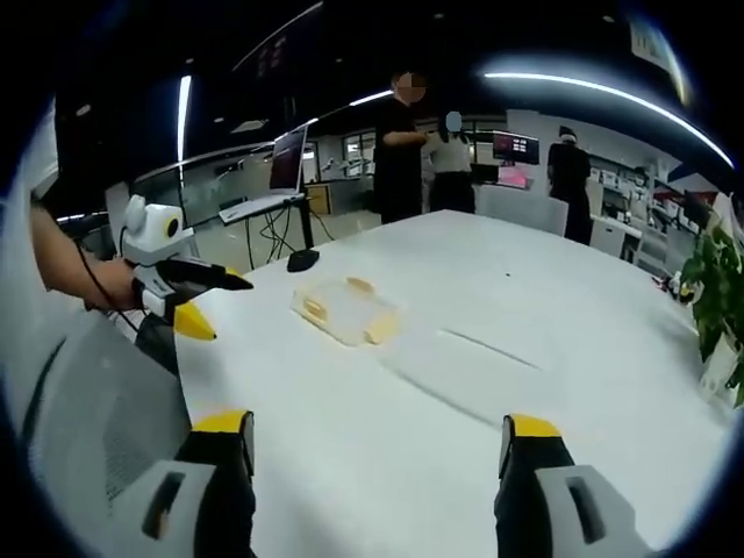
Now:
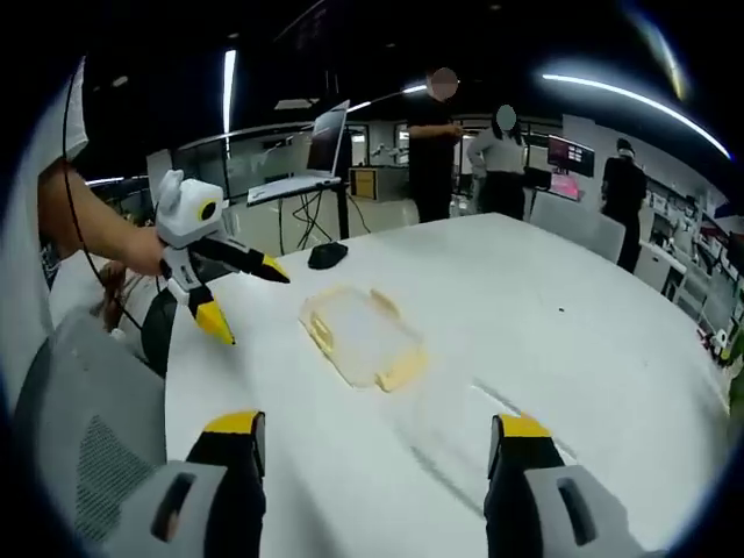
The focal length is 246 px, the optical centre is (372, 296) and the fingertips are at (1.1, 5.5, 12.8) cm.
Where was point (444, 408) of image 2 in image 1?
[424, 350]
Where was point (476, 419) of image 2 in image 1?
[453, 354]
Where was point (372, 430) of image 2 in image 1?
[370, 372]
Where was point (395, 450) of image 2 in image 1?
[389, 382]
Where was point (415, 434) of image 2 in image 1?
[404, 369]
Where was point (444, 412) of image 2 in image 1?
[424, 352]
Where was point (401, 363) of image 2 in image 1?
[383, 325]
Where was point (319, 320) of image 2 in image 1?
[311, 301]
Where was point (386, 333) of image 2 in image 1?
[366, 306]
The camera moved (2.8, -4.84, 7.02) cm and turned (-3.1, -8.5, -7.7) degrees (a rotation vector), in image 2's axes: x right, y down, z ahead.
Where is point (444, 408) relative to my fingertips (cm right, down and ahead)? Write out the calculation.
Match in image 1: (424, 350)
Lens distortion: too large to triangulate
Depth ≈ 21.5 cm
Right of the camera ≈ 7.0 cm
Down from the camera ≈ 11.0 cm
From the fingertips = (right, down, depth) − fingertips = (7.0, 11.0, 21.5) − (1.1, 5.5, 12.8) = (5.9, 5.5, 8.7) cm
Is that point where the fingertips would close? no
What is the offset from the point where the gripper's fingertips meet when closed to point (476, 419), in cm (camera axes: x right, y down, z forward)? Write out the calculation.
Match in image 1: (453, 354)
Lens distortion: too large to triangulate
Depth ≈ 20.0 cm
Right of the camera ≈ 9.9 cm
Down from the camera ≈ 11.8 cm
From the fingertips = (right, down, depth) − fingertips = (9.9, 11.8, 20.0) − (1.1, 5.5, 12.8) = (8.8, 6.3, 7.2) cm
Is that point where the fingertips would close? no
